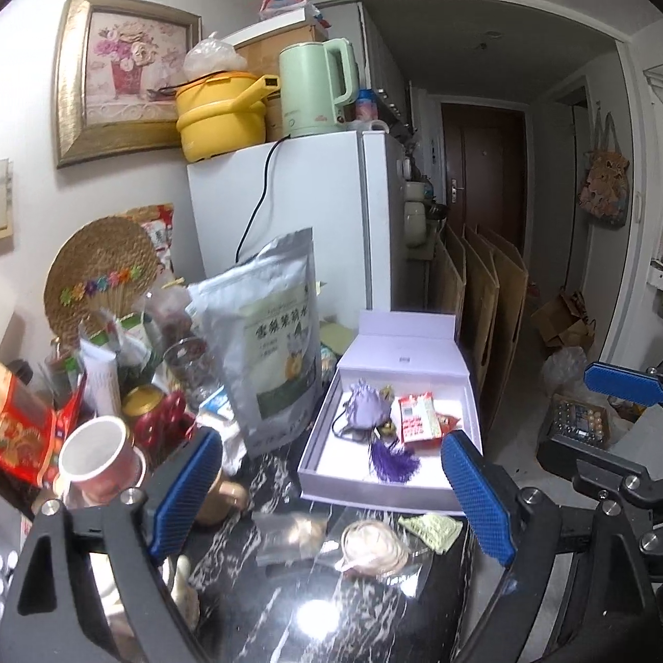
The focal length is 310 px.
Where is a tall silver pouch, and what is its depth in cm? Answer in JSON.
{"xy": [279, 347], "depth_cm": 40.0}
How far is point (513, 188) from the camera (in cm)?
262.8
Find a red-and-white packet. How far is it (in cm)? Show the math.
Position in the image: (417, 416)
Edges: (400, 421), (437, 414)
Size in pixels = sqrt((437 - 400)^2 + (421 - 414)^2) = 38 px
Physical size: about 5.5 cm
Distance from the camera = focal length * physical size / size in pixels = 310 * 5.5 / 38 = 44.9 cm
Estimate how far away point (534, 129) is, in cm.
208.2
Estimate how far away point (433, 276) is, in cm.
118.2
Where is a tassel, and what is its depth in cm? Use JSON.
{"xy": [394, 462], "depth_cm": 39.2}
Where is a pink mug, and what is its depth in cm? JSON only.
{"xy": [96, 459], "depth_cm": 25.0}
